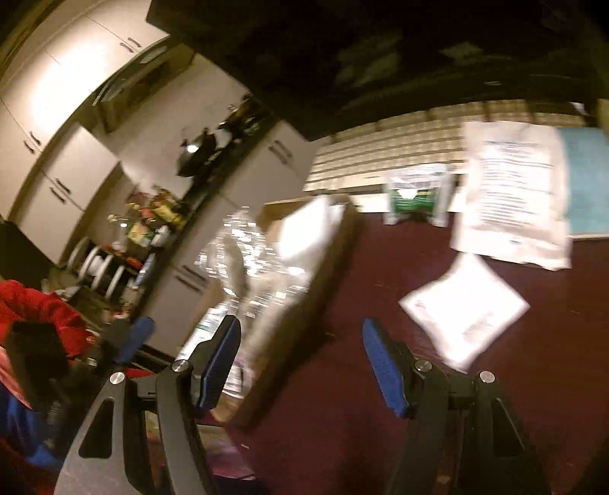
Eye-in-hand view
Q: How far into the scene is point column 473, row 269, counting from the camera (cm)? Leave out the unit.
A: 15.4
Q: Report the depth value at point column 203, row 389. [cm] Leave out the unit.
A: 6.5
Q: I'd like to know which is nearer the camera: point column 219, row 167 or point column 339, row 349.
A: point column 339, row 349
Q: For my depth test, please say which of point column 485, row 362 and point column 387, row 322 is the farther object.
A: point column 387, row 322
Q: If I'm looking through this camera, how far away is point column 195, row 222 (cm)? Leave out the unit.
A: 89.0
